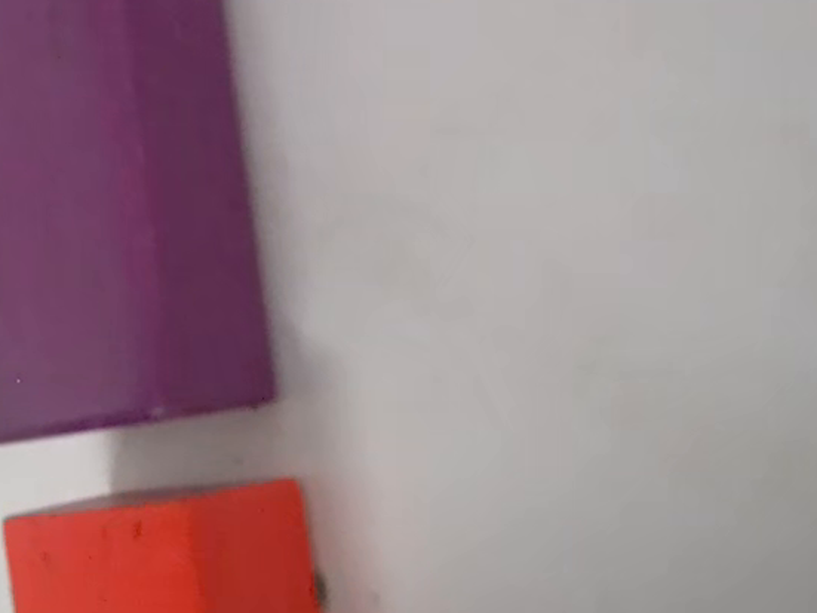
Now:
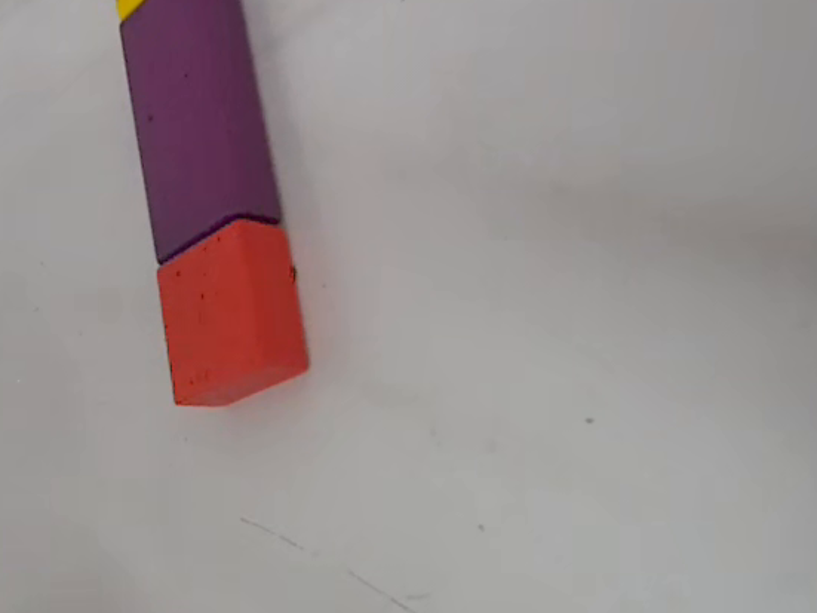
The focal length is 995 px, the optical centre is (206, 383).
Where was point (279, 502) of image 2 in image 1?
out of view
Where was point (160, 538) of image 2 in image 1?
out of view
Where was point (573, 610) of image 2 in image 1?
out of view
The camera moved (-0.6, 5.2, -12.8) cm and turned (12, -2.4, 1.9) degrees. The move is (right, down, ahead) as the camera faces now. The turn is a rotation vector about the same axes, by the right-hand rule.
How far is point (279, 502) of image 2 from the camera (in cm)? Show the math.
Same point in image 1: out of view, so can't triangulate
Depth by eye ≈ 21.4 cm
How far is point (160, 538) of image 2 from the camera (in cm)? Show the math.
Same point in image 1: out of view, so can't triangulate
Depth by eye ≈ 24.4 cm
